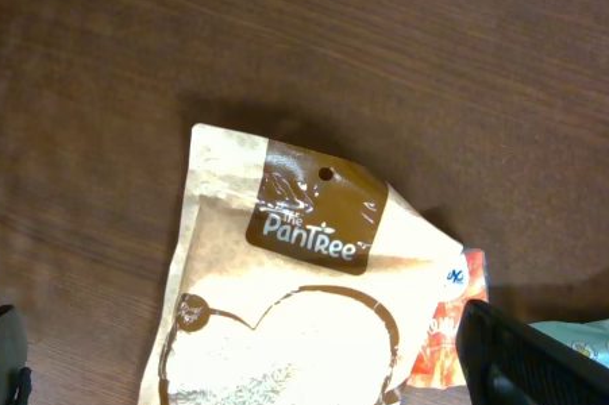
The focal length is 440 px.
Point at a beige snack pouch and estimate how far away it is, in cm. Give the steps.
Location: (311, 261)
Endpoints: (170, 269), (429, 321)
Size in pixels = √((429 - 170)² + (321 - 269)²) = 264 px
Real size ≈ 15.1 cm
Depth = focal length × real size / size in pixels = 440 × 15.1 / 264 = 25.2 cm
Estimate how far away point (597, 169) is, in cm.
26.7
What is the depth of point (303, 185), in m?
0.244
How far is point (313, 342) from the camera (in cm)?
25.0
